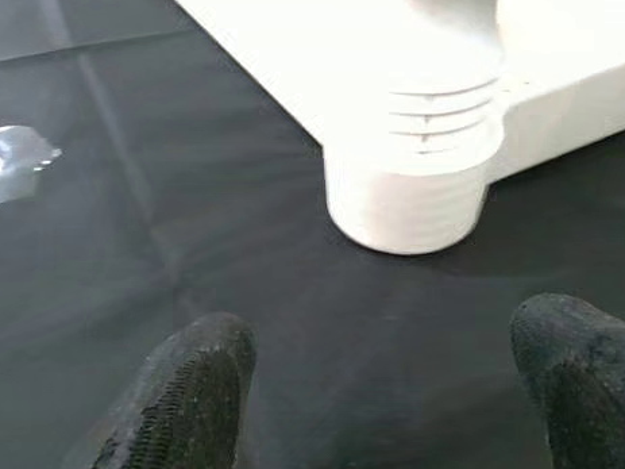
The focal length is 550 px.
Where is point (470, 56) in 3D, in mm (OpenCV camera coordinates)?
(44, -49, 153)

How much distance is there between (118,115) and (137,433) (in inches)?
9.63

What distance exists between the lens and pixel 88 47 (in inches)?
13.51

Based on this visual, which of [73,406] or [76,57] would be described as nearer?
[73,406]

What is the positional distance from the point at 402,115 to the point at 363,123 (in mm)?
13

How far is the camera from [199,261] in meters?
0.205

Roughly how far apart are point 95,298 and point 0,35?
245 millimetres

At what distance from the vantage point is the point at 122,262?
206 millimetres

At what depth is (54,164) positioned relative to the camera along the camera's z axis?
25.4 cm

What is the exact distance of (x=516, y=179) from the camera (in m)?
0.234

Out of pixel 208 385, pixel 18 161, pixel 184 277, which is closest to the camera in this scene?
pixel 208 385

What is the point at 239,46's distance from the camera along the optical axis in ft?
1.005

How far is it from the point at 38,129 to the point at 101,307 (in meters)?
0.129

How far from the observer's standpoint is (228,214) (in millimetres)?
225

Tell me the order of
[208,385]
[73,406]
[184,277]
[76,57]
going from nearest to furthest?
1. [208,385]
2. [73,406]
3. [184,277]
4. [76,57]

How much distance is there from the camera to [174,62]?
1.063 ft

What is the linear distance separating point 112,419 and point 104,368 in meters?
0.112

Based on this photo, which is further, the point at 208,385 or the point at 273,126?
the point at 273,126

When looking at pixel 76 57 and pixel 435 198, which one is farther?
pixel 76 57

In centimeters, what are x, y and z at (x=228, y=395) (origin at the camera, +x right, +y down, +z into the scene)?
(-1.3, 2.5, 8.5)

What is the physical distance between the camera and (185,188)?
238mm

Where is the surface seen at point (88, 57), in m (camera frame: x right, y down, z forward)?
(-0.129, -0.101, 0.333)

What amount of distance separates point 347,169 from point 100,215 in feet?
0.347
